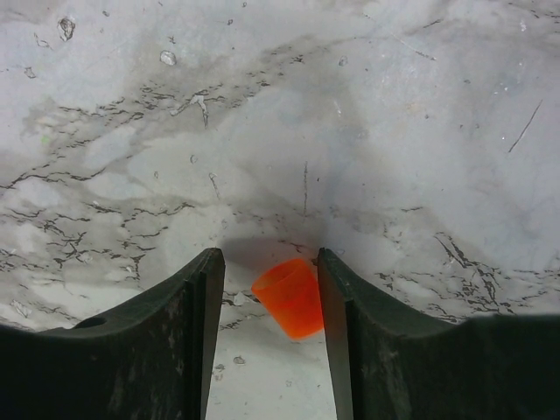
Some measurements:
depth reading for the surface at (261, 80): 129 millimeters
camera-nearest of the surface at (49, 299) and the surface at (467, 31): The surface at (467, 31)
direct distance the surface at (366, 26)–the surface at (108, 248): 146 millimeters
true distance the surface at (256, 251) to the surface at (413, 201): 70 millimeters
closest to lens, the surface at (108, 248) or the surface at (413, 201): The surface at (413, 201)
